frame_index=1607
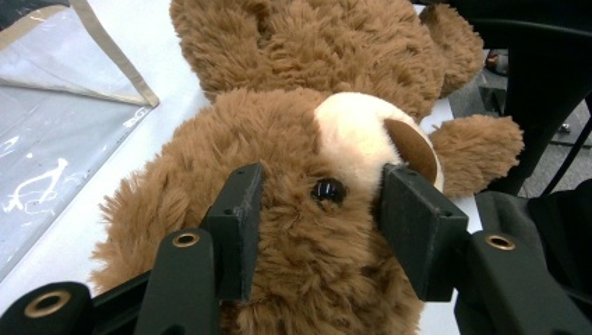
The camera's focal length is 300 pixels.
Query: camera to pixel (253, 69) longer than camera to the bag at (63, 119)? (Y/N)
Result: N
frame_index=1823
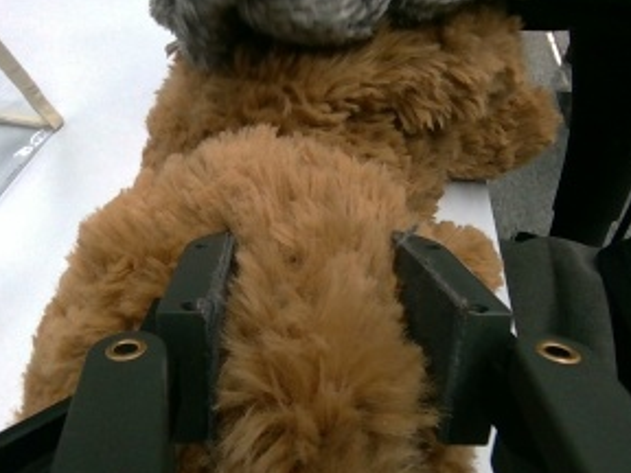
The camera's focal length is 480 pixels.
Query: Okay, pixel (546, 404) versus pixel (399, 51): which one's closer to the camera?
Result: pixel (546, 404)
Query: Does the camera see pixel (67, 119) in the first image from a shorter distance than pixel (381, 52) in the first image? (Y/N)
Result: N
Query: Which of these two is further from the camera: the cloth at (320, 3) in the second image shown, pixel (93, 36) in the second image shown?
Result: pixel (93, 36) in the second image shown
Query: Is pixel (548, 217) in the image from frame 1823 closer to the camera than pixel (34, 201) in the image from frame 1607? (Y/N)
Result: N
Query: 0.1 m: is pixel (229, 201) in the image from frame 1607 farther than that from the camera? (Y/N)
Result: N
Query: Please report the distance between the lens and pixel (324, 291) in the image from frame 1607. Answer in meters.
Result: 0.094
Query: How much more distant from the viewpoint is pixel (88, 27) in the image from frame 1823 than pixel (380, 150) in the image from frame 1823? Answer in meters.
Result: 0.213
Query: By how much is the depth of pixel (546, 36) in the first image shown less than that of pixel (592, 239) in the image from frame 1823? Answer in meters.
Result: 0.223
